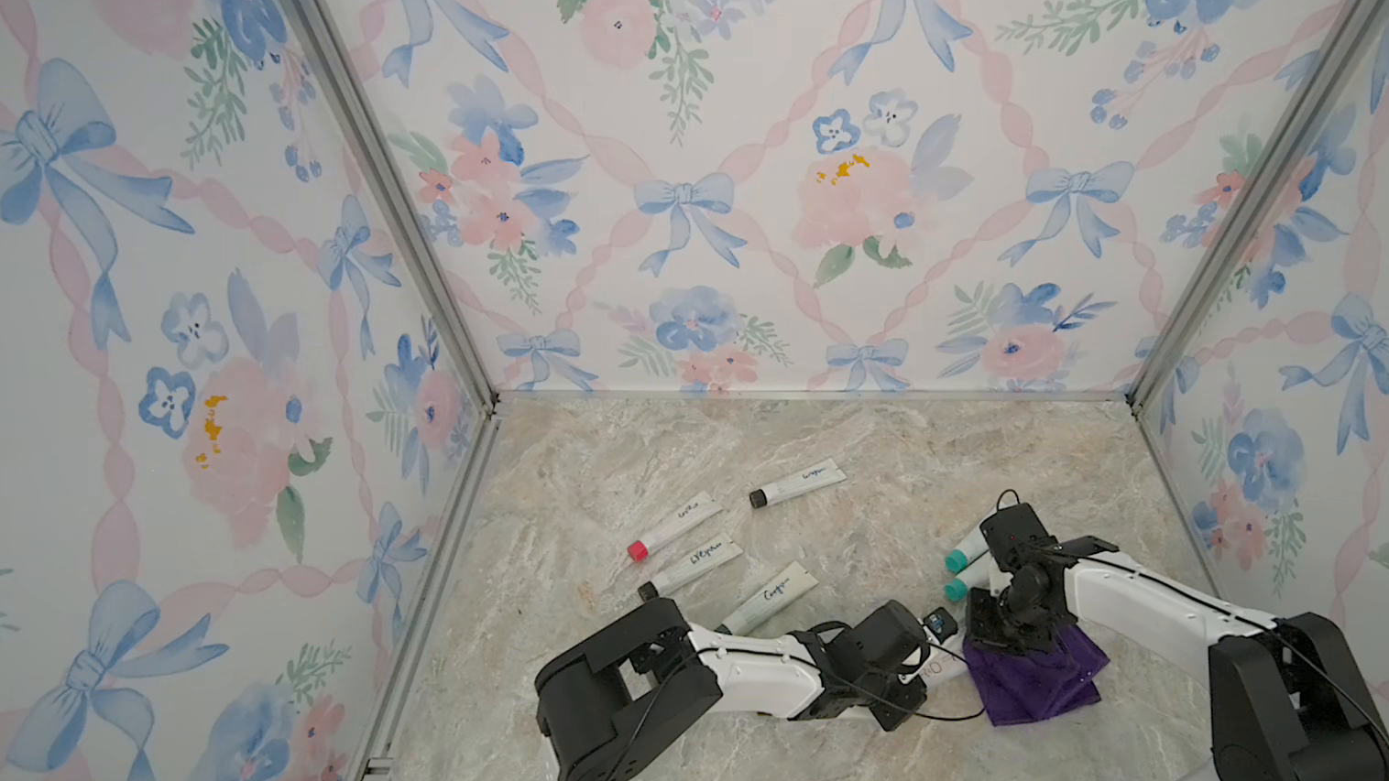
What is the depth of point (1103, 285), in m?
1.088
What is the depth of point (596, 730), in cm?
48.5
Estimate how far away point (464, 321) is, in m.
1.131
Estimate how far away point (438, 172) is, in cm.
94.5
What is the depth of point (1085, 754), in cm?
84.8
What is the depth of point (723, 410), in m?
1.212
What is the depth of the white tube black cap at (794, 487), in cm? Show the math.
Actual span: about 16.5 cm
Edge pixels: (748, 504), (840, 470)
Span in pixels = sqrt((840 - 748)^2 + (504 - 470)^2) = 98 px
Focal length: about 680 px
Distance from the camera = focal length * actual span / span in pixels = 680 * 16.5 / 98 = 114.5 cm
